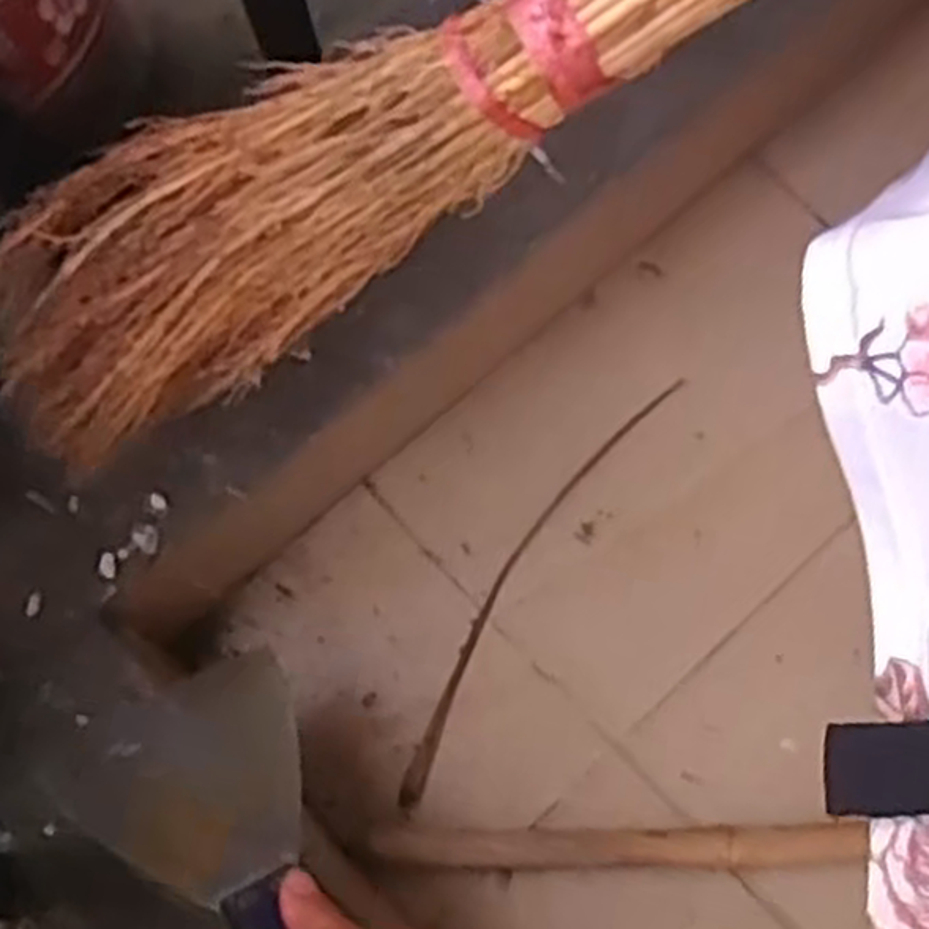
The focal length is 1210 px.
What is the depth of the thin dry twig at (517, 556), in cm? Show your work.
Opposite edges: (666, 384), (398, 815)
Actual size ≈ 28.0 cm
Apparent size = √((666 - 398)² + (815 - 384)²) = 508 px
Distance = focal length × actual size / apparent size = 1210 × 28.0 / 508 = 66.7 cm
